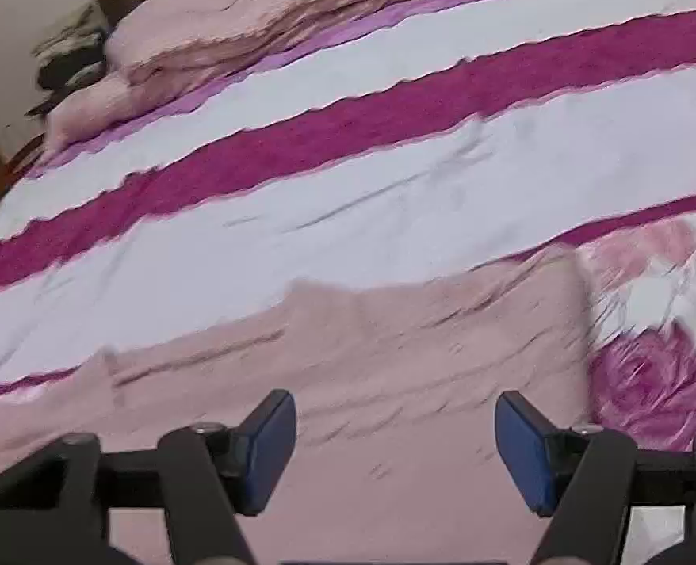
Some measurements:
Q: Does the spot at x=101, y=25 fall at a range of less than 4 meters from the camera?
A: yep
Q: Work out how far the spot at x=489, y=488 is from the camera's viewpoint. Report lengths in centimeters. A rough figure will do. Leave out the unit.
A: 22
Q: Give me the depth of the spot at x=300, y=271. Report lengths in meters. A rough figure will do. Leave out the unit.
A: 0.41
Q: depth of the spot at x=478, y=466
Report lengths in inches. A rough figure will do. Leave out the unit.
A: 9
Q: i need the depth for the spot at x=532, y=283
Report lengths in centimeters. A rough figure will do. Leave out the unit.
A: 28
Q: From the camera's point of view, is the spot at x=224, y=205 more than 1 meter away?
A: nope
